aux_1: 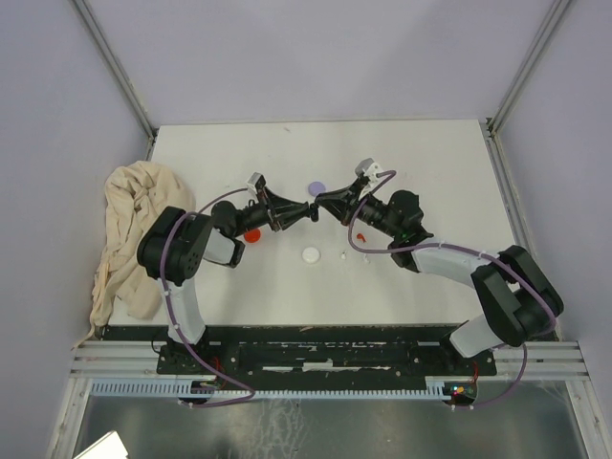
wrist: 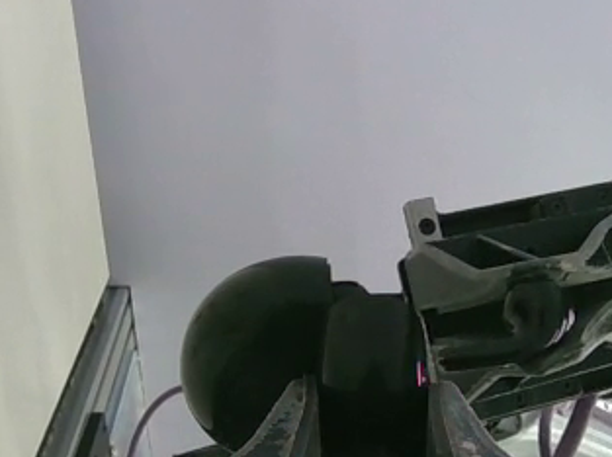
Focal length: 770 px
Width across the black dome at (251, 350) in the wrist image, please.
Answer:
Approx. 0.024 meters
